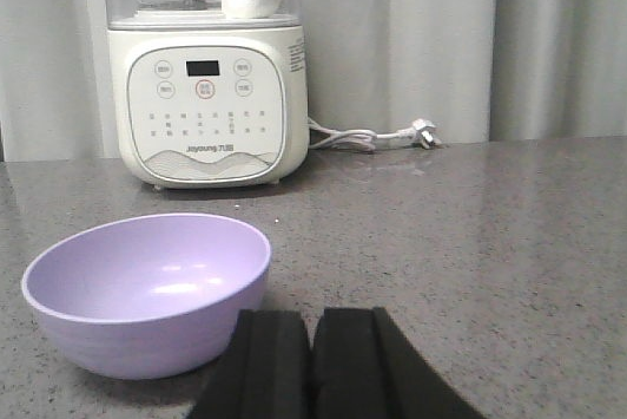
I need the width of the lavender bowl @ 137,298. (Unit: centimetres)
The lavender bowl @ 137,298: about 11.4 cm.
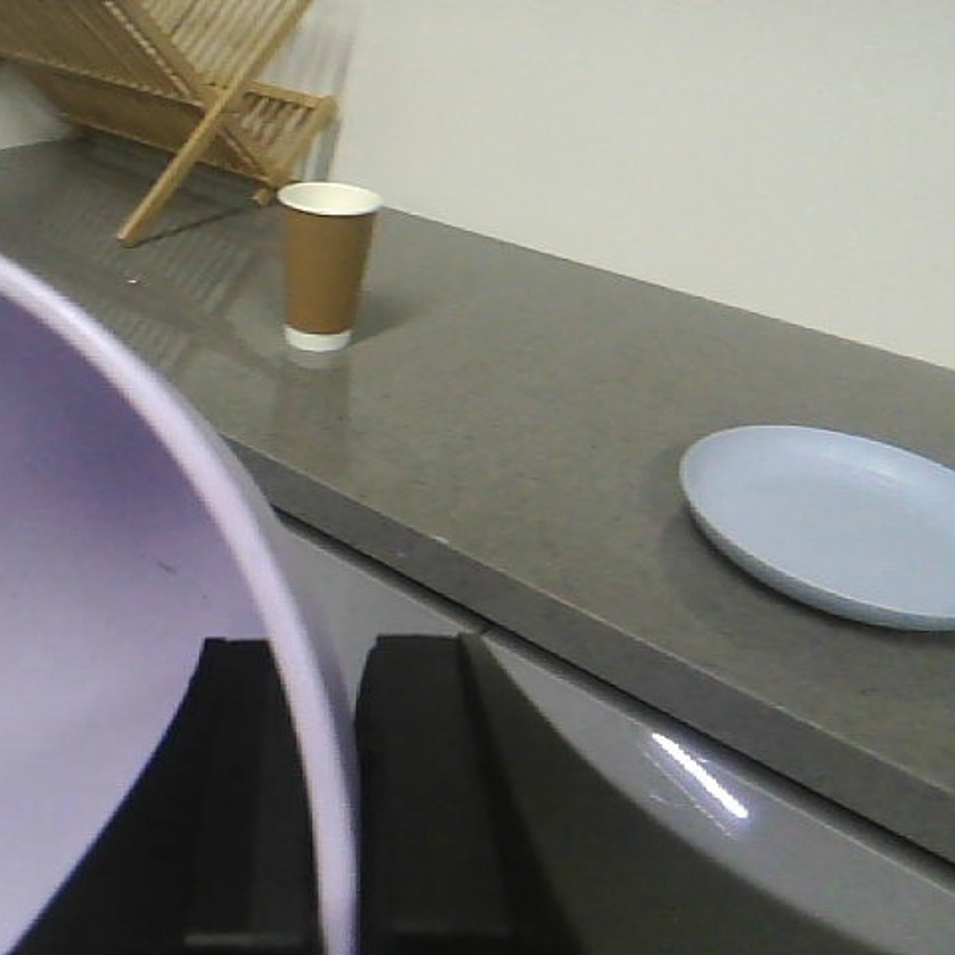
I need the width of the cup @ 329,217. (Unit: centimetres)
The cup @ 329,217: about 6.9 cm.
